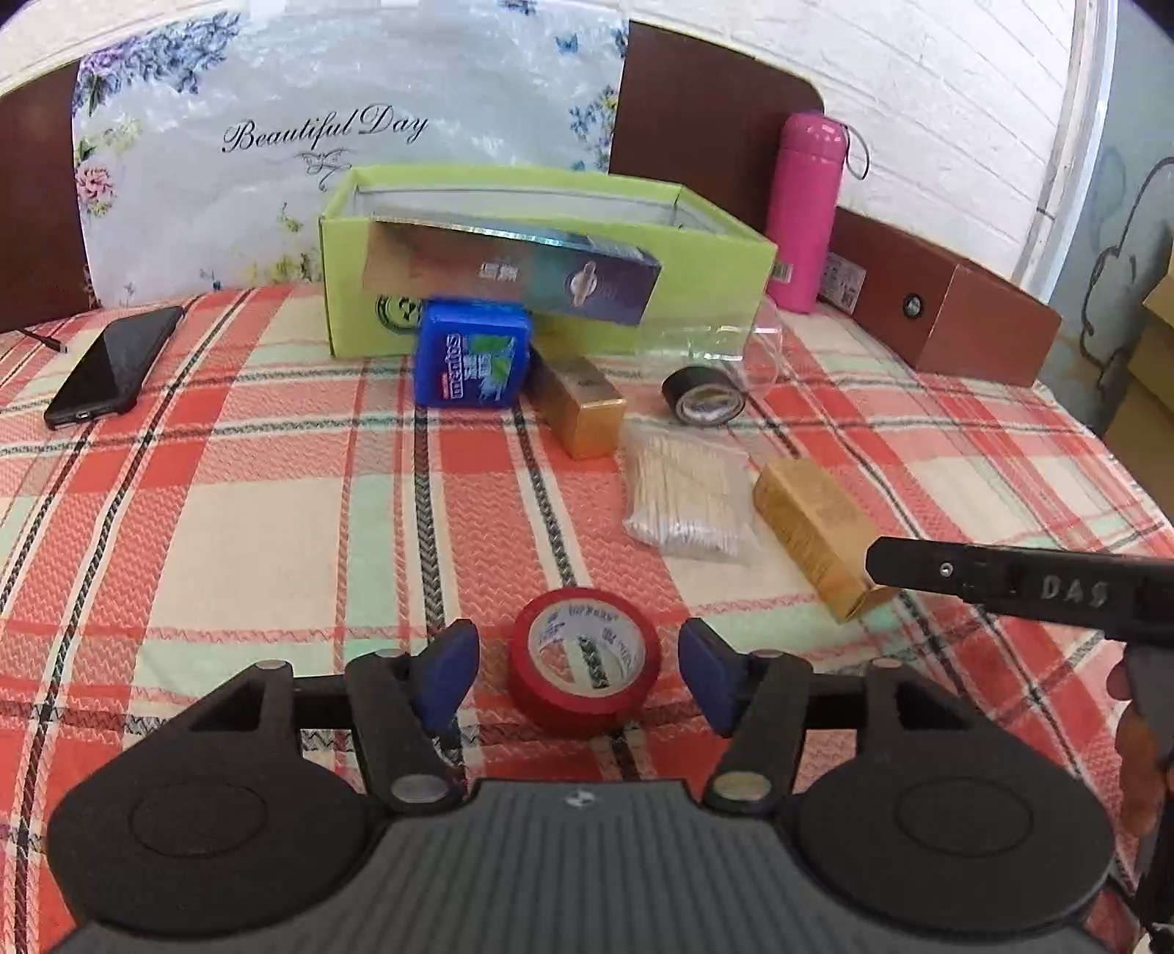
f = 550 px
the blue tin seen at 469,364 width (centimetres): 5.5
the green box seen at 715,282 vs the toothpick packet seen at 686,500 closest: toothpick packet
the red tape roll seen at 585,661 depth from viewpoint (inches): 6.7
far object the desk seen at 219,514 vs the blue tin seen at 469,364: blue tin
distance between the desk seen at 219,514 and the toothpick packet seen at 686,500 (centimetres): 19.9
